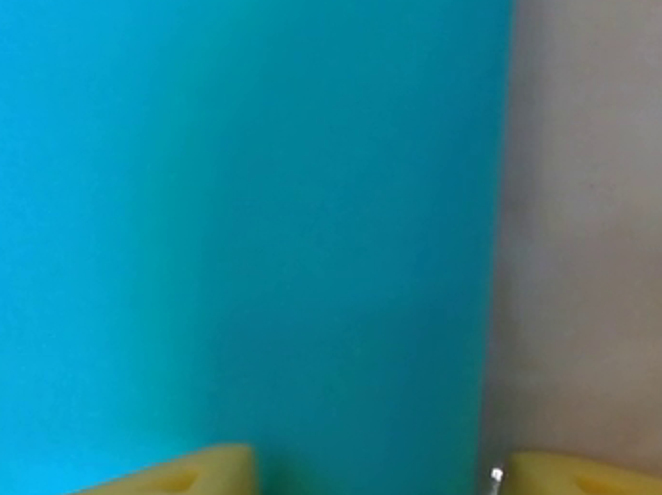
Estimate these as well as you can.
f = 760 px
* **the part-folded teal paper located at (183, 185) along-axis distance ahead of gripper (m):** 0.014
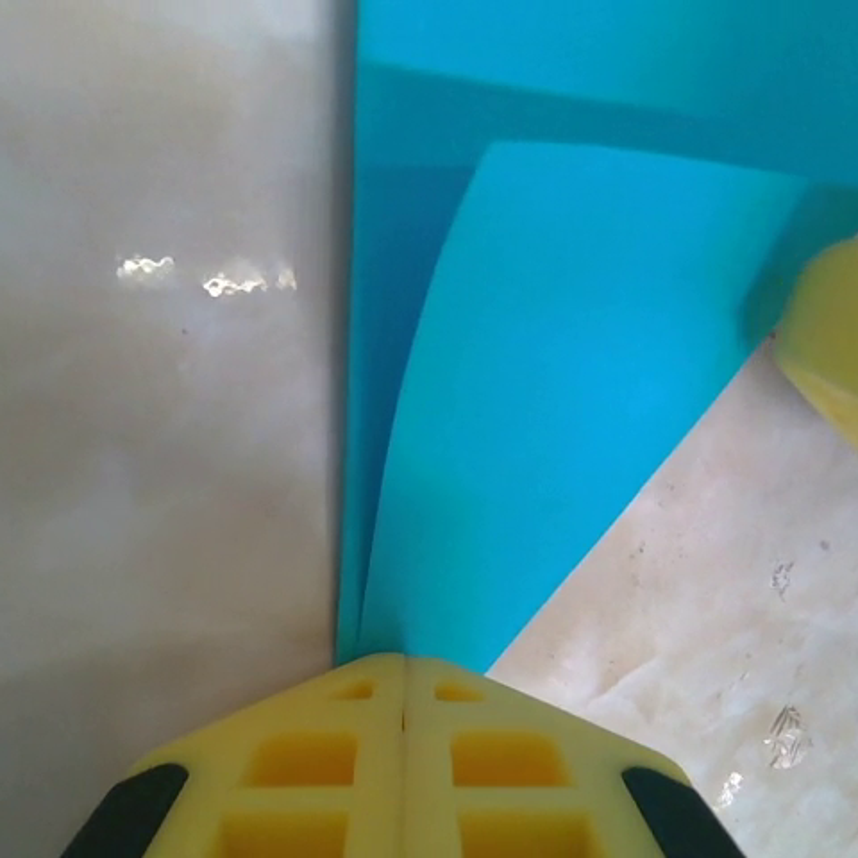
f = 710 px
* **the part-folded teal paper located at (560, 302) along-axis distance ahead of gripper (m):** 0.023
